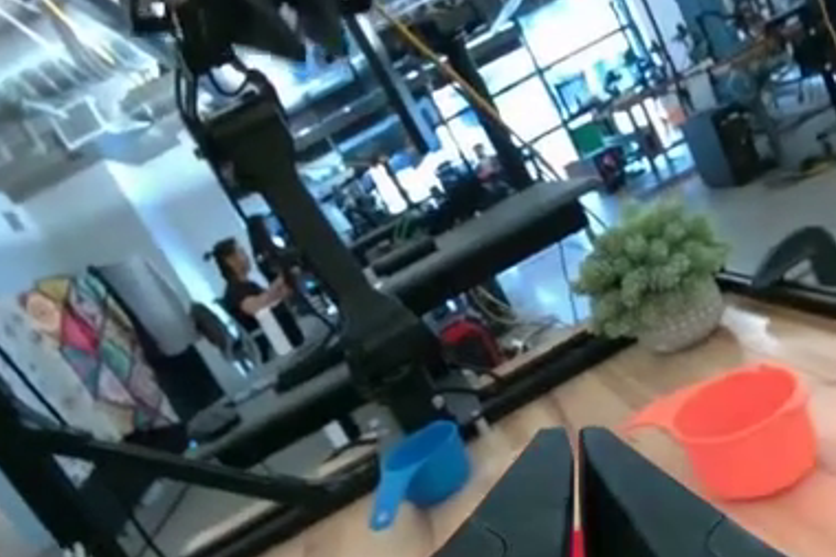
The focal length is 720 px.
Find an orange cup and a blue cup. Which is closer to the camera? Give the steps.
Orange cup: pixel (764, 426), depth ≈ 41.6 cm
Blue cup: pixel (425, 461), depth ≈ 64.7 cm
Comparison: 41.6 < 64.7
Closer to the camera: orange cup
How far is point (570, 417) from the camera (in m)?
0.695
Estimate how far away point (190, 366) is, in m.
5.593
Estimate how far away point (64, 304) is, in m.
4.822
